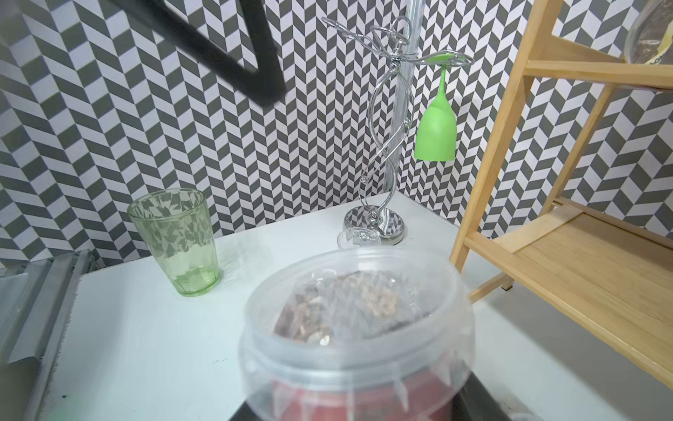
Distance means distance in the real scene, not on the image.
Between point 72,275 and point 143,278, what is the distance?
0.107 metres

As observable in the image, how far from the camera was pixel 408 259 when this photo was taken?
11.7 cm

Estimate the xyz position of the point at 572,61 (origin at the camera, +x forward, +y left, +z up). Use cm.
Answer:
(18.1, -17.2, 11.3)

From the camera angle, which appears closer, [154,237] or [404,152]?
[154,237]

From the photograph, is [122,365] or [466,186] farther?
[466,186]

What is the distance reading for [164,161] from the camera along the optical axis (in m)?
0.450

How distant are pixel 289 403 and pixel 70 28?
542 millimetres

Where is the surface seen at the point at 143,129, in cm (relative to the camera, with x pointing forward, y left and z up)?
(41.5, 36.2, 14.4)

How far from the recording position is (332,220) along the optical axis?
55.7 centimetres

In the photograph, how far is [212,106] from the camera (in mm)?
457

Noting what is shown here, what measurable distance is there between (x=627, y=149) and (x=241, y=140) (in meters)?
0.675

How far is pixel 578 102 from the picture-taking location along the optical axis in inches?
14.82

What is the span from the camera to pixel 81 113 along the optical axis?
367mm

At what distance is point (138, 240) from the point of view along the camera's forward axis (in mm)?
478

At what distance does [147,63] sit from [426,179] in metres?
0.623

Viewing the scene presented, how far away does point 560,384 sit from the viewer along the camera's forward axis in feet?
0.968

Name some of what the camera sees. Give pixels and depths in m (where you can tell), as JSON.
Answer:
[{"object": "green tumbler", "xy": [174, 241], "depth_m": 0.304}, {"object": "green wine glass", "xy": [435, 134]}, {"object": "chrome wire stand", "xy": [386, 120]}]

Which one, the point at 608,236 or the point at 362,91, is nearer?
the point at 608,236
